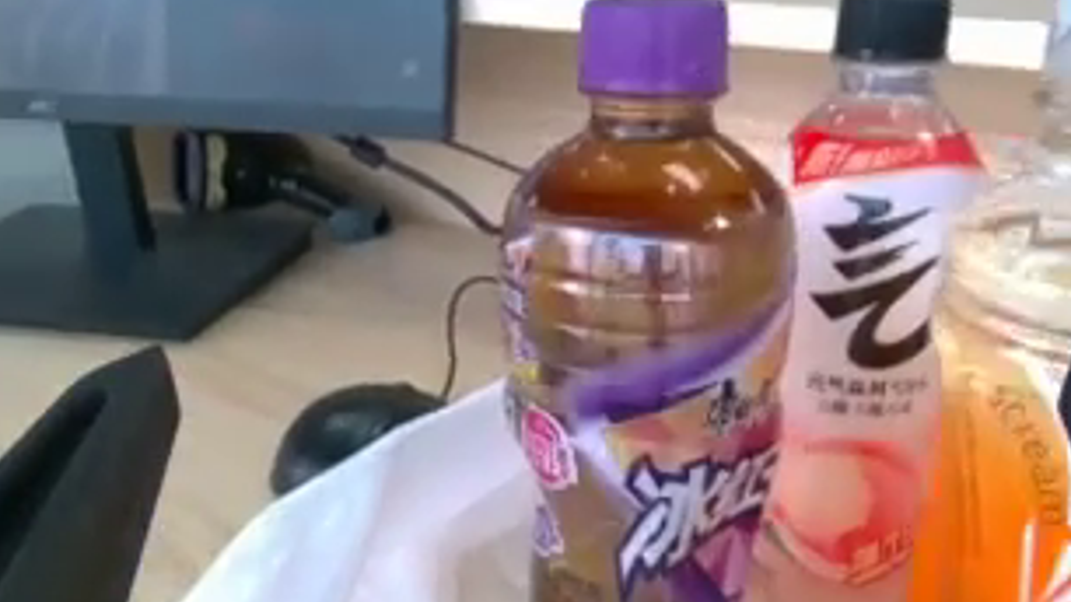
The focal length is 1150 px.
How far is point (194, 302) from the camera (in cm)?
67.4
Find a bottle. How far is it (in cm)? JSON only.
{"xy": [645, 229], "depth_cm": 22.5}
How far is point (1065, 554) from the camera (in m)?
0.249
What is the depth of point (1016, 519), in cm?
25.2
